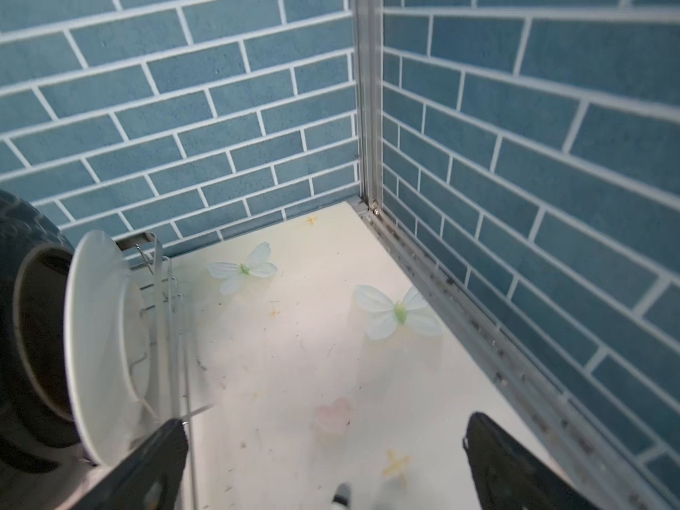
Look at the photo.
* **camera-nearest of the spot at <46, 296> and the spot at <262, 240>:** the spot at <46, 296>
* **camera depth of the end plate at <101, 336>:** 0.179 metres
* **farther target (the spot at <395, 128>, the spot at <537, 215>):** the spot at <395, 128>
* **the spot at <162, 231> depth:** 0.481 metres
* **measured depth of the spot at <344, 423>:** 0.267 metres
